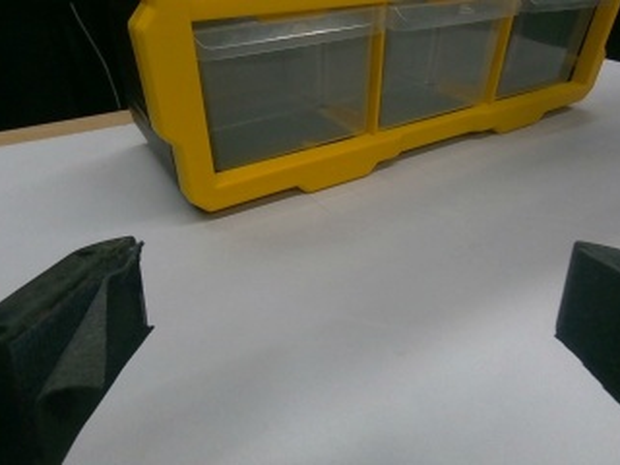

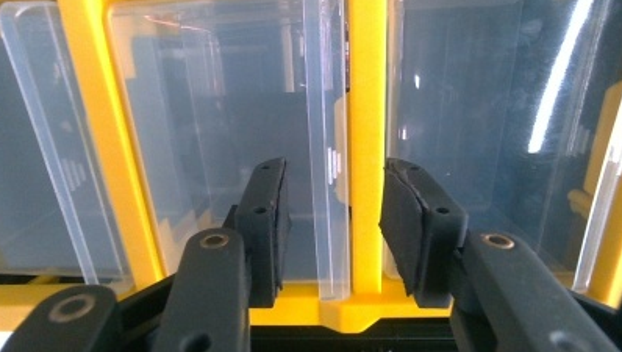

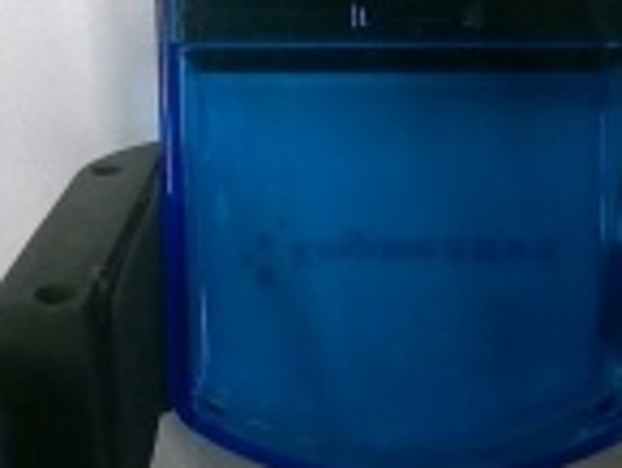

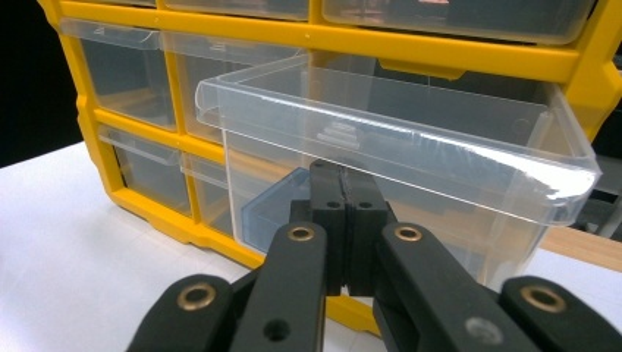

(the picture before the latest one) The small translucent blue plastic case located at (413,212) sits 8.4 cm from the camera.
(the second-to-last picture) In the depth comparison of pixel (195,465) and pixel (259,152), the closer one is pixel (259,152).
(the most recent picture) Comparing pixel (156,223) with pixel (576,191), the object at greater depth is pixel (156,223).
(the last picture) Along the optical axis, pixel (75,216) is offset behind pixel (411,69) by 19.9 cm.
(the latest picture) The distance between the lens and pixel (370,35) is 15.7 cm.
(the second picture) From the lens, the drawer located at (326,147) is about 12.0 cm away.
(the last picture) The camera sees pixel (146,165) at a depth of 31.7 cm.
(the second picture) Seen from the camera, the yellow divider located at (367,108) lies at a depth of 11.6 cm.
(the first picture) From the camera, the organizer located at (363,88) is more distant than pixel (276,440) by 13.1 cm.
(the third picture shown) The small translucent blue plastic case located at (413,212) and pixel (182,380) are 2.6 cm apart.
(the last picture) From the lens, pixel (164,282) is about 28.4 cm away.
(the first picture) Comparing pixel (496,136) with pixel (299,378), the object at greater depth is pixel (496,136).
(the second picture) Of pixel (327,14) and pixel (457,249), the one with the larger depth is pixel (327,14).
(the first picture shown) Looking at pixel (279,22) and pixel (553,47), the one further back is pixel (553,47).
